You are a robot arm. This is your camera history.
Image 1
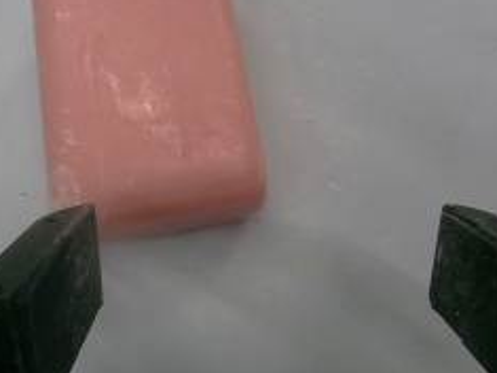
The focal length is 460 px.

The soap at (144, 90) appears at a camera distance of 0.110 m.
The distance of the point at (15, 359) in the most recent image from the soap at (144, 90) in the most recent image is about 0.068 m.
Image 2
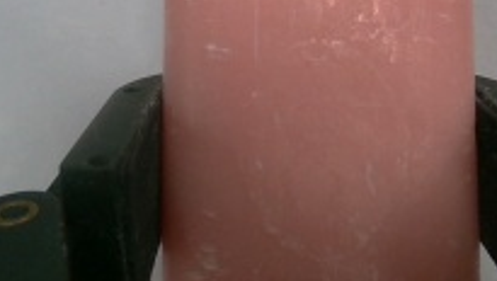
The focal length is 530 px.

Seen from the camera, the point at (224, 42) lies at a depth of 0.081 m.
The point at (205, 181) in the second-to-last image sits 0.108 m from the camera.
